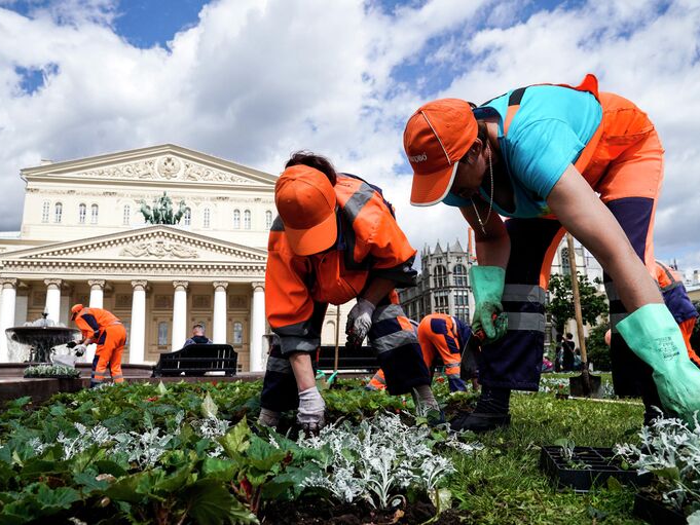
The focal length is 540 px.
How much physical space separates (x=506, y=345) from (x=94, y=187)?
59538 millimetres

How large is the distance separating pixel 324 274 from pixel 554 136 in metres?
1.49

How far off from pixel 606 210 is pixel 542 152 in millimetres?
333

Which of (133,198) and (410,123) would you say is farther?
(133,198)

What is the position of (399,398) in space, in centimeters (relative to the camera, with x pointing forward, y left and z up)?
(434, -40, -109)

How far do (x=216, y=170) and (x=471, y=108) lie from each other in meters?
59.6

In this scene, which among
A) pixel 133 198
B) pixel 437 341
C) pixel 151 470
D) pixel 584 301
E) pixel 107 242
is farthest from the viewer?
pixel 133 198

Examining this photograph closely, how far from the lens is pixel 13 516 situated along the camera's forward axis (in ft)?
4.45

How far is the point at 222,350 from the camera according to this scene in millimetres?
15149

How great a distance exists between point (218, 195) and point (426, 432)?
58.3m

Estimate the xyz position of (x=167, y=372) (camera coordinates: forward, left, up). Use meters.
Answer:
(14.25, 4.80, -2.89)

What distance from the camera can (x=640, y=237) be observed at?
7.83 feet

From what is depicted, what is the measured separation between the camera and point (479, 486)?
208cm

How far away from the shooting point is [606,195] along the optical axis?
2.57 meters

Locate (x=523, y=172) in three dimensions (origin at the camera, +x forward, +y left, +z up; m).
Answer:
(2.20, -0.71, 0.37)

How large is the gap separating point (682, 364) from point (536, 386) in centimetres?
122

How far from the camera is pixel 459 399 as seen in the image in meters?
4.93

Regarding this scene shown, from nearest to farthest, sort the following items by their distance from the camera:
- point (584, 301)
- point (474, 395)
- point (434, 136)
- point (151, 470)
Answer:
1. point (151, 470)
2. point (434, 136)
3. point (474, 395)
4. point (584, 301)

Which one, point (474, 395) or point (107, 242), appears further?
point (107, 242)

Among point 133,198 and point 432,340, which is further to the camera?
point 133,198

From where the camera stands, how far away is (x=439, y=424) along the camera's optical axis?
9.45 feet

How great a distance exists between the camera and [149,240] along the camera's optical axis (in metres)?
47.0

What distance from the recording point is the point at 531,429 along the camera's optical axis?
3.23 meters
